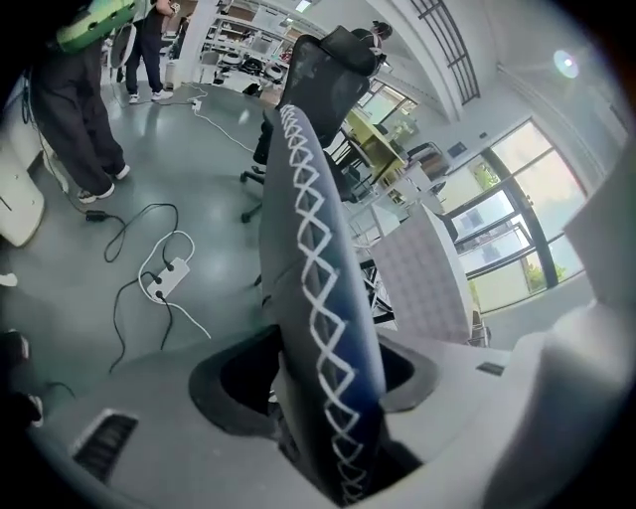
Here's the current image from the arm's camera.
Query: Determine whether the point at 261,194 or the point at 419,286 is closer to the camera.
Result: the point at 419,286
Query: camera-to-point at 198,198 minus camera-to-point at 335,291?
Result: 70.9 centimeters
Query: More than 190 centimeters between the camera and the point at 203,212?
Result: nope
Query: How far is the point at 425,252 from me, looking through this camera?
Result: 64.1 centimeters
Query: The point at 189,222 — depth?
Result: 70.2 centimeters
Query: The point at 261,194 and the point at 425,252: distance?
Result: 113.0 centimeters
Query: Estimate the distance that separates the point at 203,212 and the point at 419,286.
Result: 128.5 centimeters
